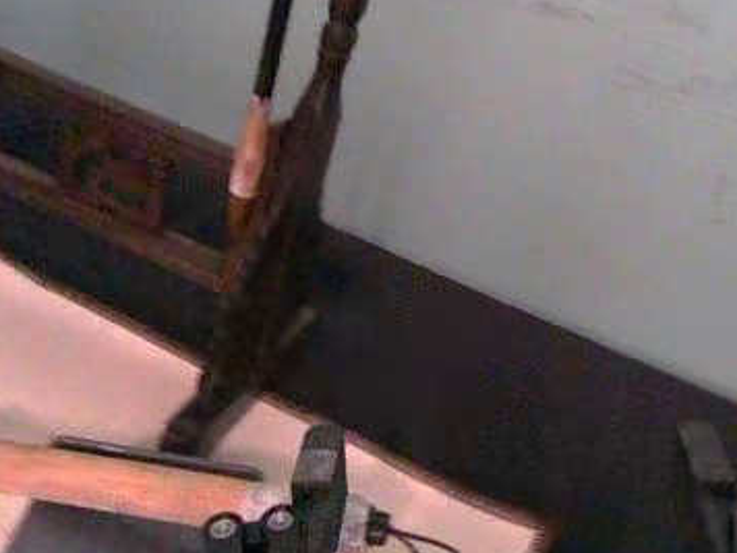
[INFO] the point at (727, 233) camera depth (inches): 15.9
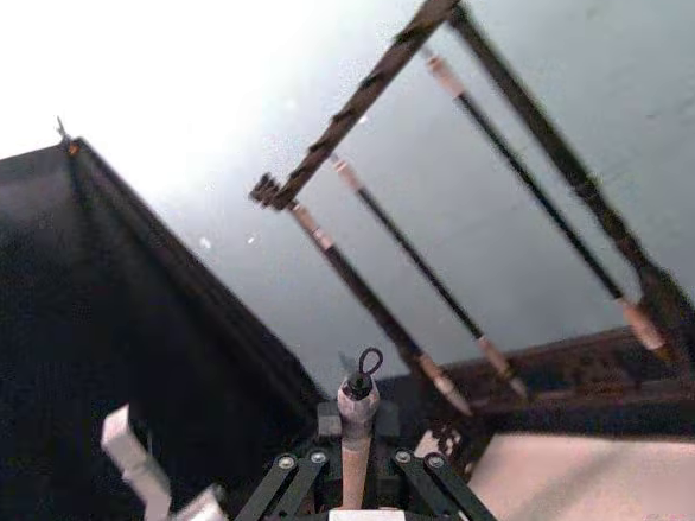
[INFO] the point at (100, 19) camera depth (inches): 30.9
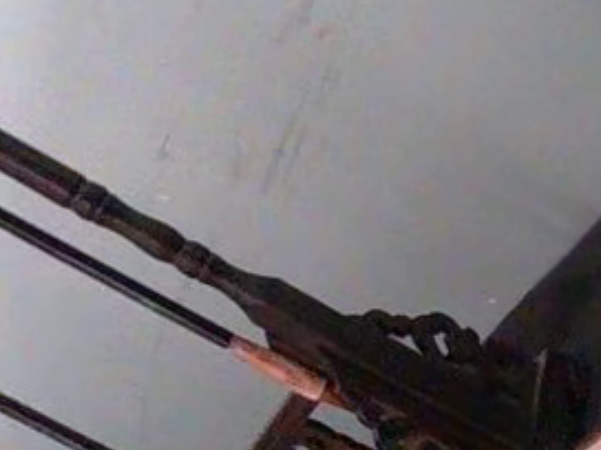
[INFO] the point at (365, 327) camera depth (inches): 12.7
